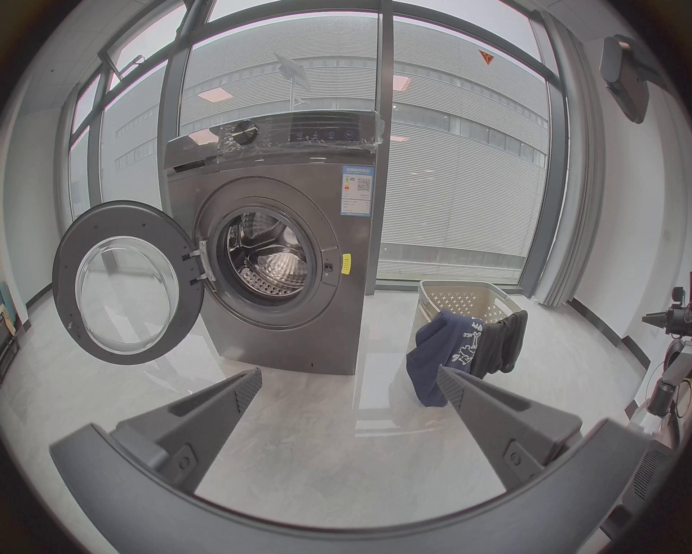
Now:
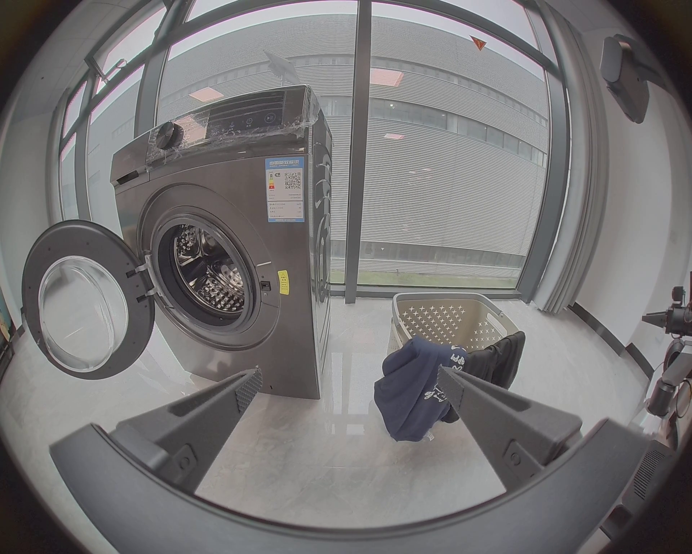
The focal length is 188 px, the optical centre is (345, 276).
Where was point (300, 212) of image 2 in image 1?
[367, 209]
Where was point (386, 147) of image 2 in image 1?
[404, 154]
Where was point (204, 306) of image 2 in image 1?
[254, 291]
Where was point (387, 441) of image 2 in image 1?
[416, 408]
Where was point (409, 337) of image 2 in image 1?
[438, 310]
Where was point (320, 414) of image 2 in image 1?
[355, 388]
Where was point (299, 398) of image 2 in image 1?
[336, 375]
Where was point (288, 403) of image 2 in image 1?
[325, 380]
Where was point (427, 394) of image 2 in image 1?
[454, 356]
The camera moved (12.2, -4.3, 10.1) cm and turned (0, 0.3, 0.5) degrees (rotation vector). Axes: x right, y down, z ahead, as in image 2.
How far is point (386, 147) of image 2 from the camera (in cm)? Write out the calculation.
Match in image 1: (404, 154)
Lens distortion: too large to triangulate
Depth: about 90.5 cm
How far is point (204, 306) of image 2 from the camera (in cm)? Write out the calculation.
Match in image 1: (254, 291)
Lens distortion: too large to triangulate
Depth: about 49.8 cm
